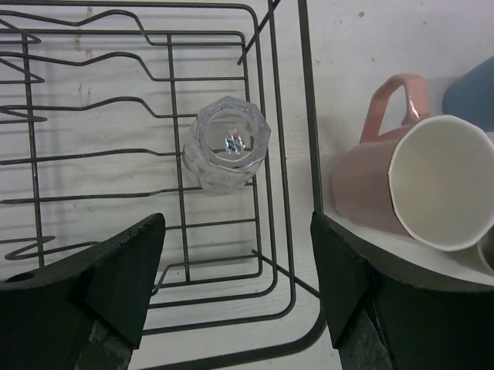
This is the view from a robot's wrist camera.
Operator: Would the part of the dish rack at [36, 30] survive a crop that discards the left half of the image?
Robot: No.
Operator: To slide the pale pink cup to the nearest side edge of the photo, which way should it move, right or left?
Robot: Right.
Operator: If someone wants the gripper to back off from the pale pink cup, which way, right or left, should they move it in the camera's view?
Robot: Left.
